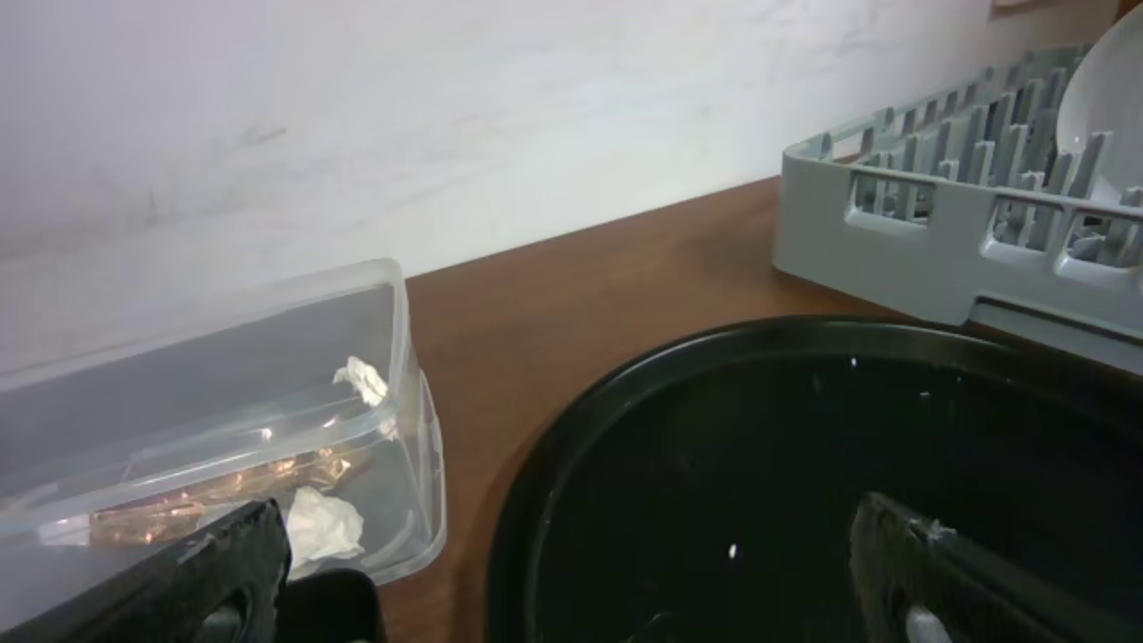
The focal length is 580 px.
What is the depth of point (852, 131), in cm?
52.7
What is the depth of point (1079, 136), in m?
0.473
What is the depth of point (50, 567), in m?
0.312
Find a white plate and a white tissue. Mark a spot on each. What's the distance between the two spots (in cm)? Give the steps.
White plate: at (1101, 108), depth ≈ 46.8 cm
White tissue: at (324, 518), depth ≈ 28.8 cm
Gap in the image plane ≈ 61.8 cm
Depth gap = 46.8 - 28.8 = 18.0 cm
Straight-line distance = sqrt(gap in the image plane^2 + depth gap^2) = sqrt(61.8^2 + 18.0^2) = 64.4 cm
